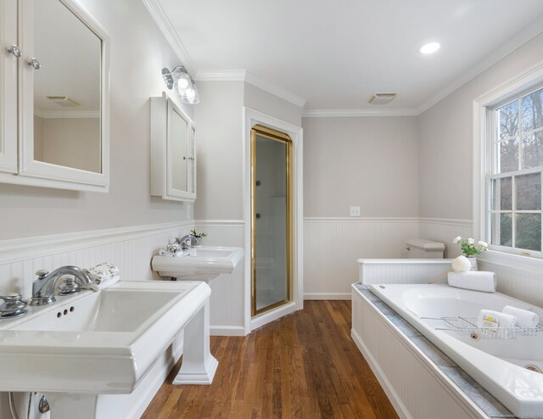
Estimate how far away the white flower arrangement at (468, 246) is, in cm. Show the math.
Endpoints: (453, 240), (487, 250)
True size ≈ 29.8 cm
Apparent size = √((487 − 453)² + (250 − 240)²) = 35 px
Focal length ≈ 300 px
Depth = focal length × true size ÷ apparent size = 300 × 29.8 ÷ 35 = 255.4 cm
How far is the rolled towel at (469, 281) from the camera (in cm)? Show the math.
Endpoints: (447, 277), (496, 282)
True size ≈ 38.0 cm
Apparent size = √((496 − 447)² + (282 − 277)²) = 49 px
Depth = focal length × true size ÷ apparent size = 300 × 38.0 ÷ 49 = 232.7 cm
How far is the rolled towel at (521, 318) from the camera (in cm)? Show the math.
Endpoints: (501, 311), (539, 320)
True size ≈ 22.0 cm
Apparent size = √((539 − 501)² + (320 − 311)²) = 39 px
Depth = focal length × true size ÷ apparent size = 300 × 22.0 ÷ 39 = 169.2 cm
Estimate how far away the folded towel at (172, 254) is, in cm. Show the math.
Endpoints: (158, 252), (183, 253)
True size ≈ 16.5 cm
Apparent size = √((183 − 158)² + (253 − 252)²) = 25 px
Depth = focal length × true size ÷ apparent size = 300 × 16.5 ÷ 25 = 198.0 cm
